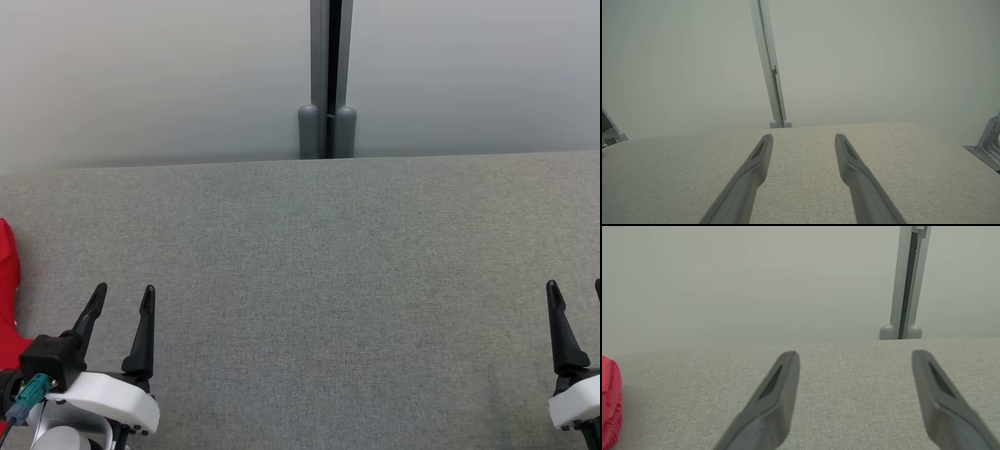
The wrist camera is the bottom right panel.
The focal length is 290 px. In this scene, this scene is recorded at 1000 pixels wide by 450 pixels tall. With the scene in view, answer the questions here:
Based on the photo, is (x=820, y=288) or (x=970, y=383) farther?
(x=820, y=288)

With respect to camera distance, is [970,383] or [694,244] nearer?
[970,383]

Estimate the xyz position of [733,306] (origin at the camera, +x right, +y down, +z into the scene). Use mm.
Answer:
(-160, -78, 750)

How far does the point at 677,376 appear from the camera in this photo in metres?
0.382

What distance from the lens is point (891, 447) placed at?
23.8 centimetres

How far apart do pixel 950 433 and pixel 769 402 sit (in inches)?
1.97

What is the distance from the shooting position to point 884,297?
2.363ft

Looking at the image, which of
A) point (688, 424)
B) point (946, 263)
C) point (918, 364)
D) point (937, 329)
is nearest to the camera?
point (918, 364)

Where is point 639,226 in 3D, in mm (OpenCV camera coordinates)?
(-334, -235, 669)

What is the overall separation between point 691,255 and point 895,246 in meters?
0.466

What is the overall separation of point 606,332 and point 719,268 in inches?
13.25

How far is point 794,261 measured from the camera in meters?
0.688

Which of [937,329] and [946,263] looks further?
[937,329]

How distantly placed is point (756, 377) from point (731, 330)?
0.446 metres

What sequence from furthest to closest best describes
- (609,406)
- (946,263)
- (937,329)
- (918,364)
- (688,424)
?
1. (937,329)
2. (946,263)
3. (688,424)
4. (609,406)
5. (918,364)

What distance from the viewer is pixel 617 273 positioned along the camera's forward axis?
72.2 centimetres

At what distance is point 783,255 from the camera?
0.682 m

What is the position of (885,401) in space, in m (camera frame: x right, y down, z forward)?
(0.089, 0.068, 0.294)

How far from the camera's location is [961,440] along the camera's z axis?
2.51 inches

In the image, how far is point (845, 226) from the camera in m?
0.643

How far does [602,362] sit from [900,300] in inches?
24.71

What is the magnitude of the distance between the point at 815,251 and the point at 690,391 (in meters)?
0.447

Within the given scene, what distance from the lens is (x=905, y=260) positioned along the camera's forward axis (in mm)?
673
